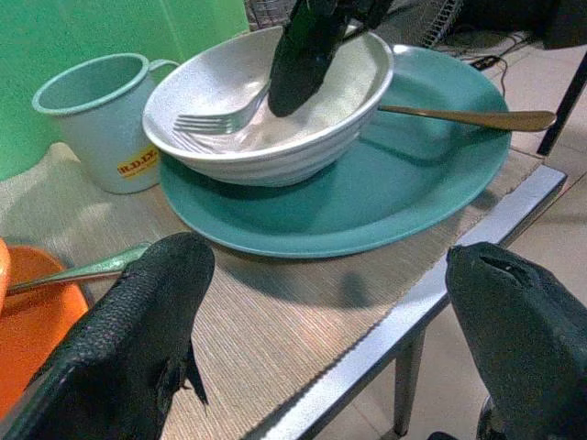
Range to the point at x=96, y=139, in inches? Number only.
9.6
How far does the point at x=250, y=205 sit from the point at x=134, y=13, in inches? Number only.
8.8
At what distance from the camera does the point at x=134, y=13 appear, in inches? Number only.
12.8
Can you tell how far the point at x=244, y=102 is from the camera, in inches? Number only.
11.4
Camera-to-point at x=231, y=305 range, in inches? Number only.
8.0
